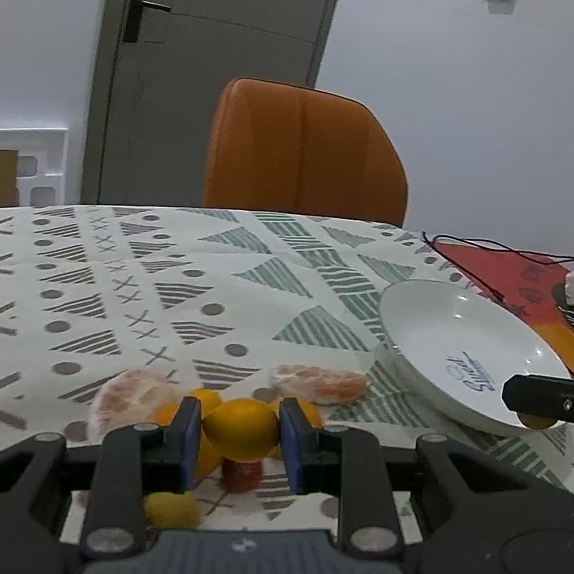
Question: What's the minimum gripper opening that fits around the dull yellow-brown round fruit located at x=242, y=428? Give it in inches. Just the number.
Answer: 0.9

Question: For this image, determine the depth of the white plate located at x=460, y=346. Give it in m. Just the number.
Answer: 0.402

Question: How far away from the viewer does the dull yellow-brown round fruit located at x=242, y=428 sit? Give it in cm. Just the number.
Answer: 13.5

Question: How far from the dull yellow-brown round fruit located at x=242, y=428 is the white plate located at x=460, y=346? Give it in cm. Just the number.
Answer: 34.1

